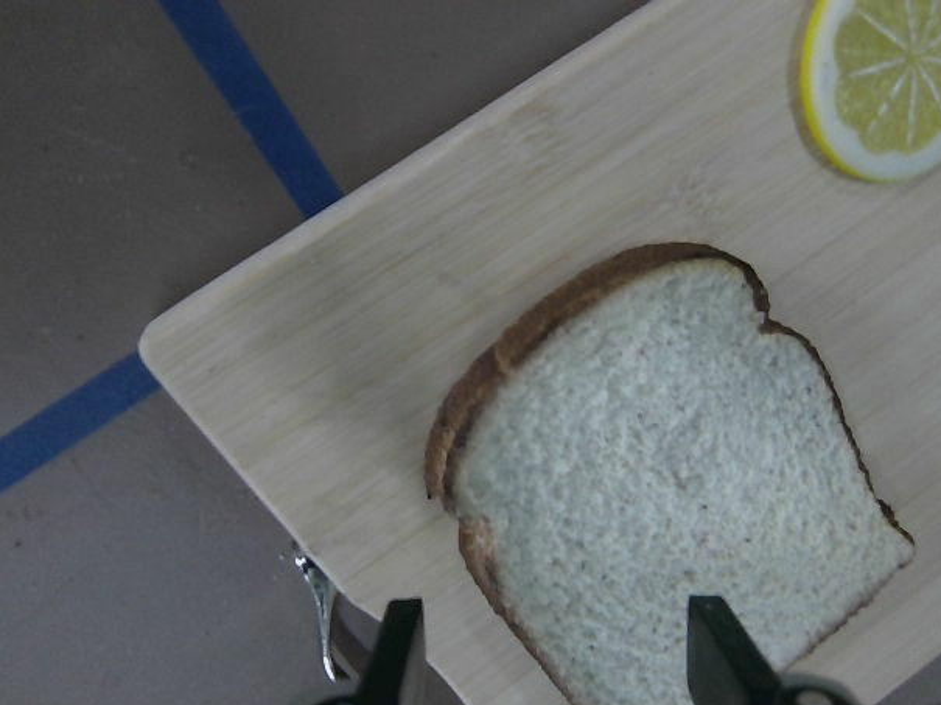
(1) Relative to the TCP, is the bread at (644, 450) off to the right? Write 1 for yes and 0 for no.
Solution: 1
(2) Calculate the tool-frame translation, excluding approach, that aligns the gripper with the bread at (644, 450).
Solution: The gripper should go 2.3 centimetres to the right and 3.9 centimetres up.
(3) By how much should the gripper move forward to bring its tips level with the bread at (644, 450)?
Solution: Estimated 1.9 centimetres.
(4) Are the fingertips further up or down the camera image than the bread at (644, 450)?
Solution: In the camera image, the fingertips appear further down.
